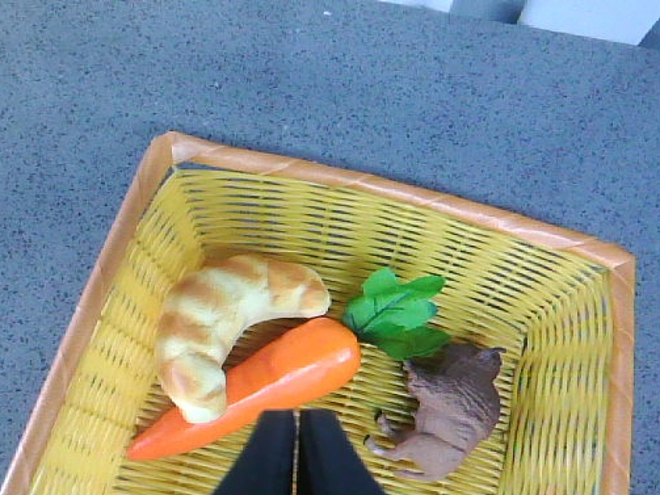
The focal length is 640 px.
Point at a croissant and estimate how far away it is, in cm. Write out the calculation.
Position in the image: (225, 327)
Edges: (161, 387), (287, 263)
Size in the image = √((287 − 161)² + (387 − 263)²) = 177 px
Real size ≈ 9.8 cm
Distance = focal length × real size / size in the image = 640 × 9.8 / 177 = 35.4 cm
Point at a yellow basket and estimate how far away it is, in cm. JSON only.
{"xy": [130, 250], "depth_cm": 33.4}
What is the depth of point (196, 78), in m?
0.45
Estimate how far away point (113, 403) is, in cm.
34.4
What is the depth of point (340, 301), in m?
0.39
